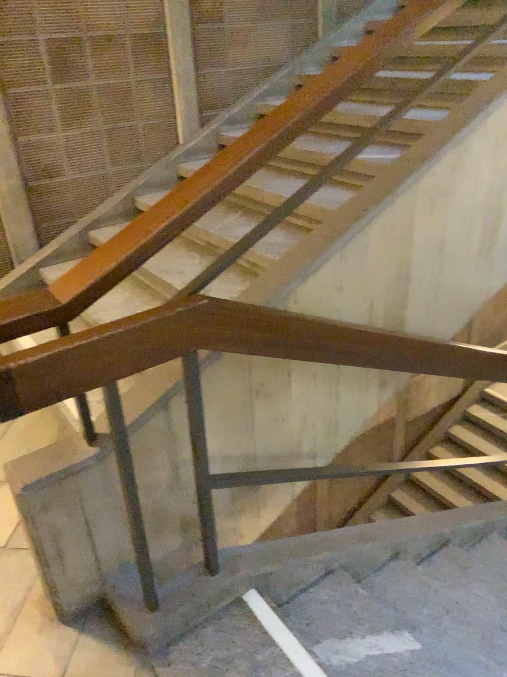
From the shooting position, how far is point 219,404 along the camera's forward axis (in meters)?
1.63

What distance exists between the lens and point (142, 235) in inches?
51.9

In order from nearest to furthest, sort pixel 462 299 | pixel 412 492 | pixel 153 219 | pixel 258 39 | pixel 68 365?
pixel 68 365, pixel 153 219, pixel 462 299, pixel 412 492, pixel 258 39

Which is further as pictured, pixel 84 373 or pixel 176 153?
pixel 176 153

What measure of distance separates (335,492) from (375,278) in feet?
3.03

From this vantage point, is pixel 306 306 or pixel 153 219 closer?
pixel 153 219

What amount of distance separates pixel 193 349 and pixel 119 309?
1619 millimetres

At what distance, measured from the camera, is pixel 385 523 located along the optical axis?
6.93ft

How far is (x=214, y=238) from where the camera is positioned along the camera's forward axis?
2.96 m

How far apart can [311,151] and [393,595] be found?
219 centimetres

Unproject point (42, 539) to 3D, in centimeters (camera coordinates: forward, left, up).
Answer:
(146, 55, -54)

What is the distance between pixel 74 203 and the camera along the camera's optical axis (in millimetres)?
3457

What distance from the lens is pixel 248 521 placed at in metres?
1.89

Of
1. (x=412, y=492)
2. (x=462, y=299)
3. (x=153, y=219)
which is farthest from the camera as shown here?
(x=412, y=492)

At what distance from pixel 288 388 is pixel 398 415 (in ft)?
1.86

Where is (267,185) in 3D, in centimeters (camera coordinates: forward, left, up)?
(292, -7, 76)

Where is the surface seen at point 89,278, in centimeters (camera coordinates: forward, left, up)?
(129, 37, 12)

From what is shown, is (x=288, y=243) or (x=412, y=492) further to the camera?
(x=288, y=243)

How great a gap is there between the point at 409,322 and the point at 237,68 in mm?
2575

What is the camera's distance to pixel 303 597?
177 cm

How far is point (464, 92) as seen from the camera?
249 centimetres

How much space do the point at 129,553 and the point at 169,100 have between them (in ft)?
9.48

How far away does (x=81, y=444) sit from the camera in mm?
1477
